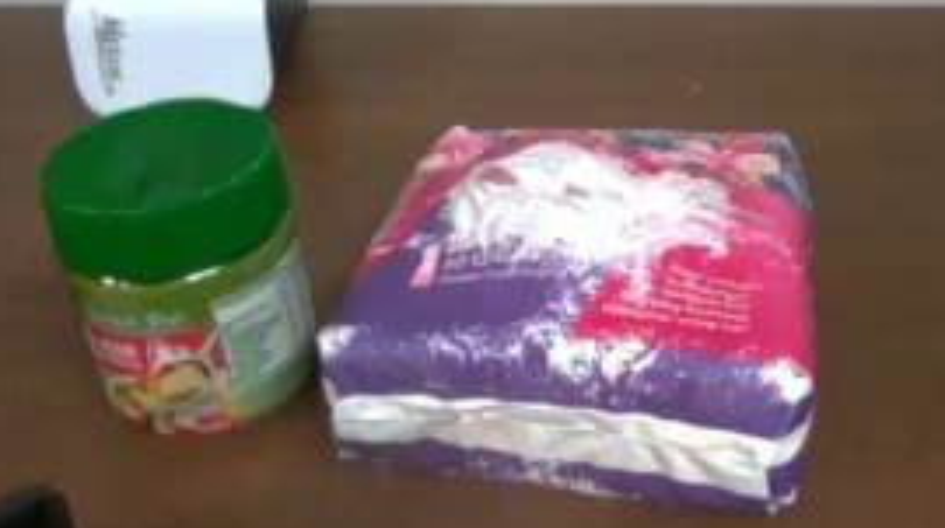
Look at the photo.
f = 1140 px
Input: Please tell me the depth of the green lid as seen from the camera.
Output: 12.3 inches.
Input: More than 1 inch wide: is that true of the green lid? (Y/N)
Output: Y.
